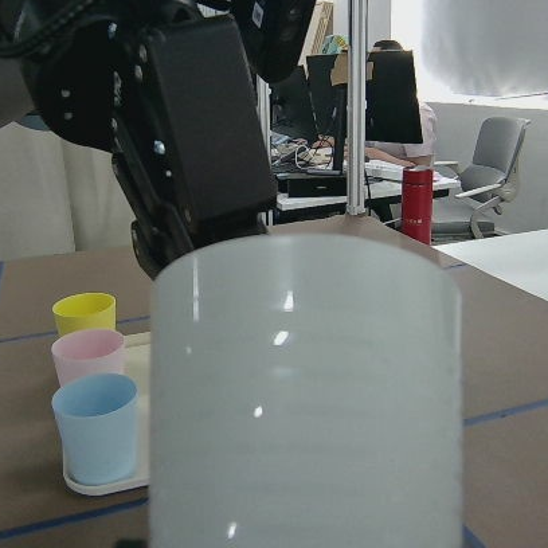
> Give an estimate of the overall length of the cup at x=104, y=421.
9.7 centimetres
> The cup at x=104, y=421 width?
6.8 centimetres
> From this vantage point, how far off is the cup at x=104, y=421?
53.6 centimetres
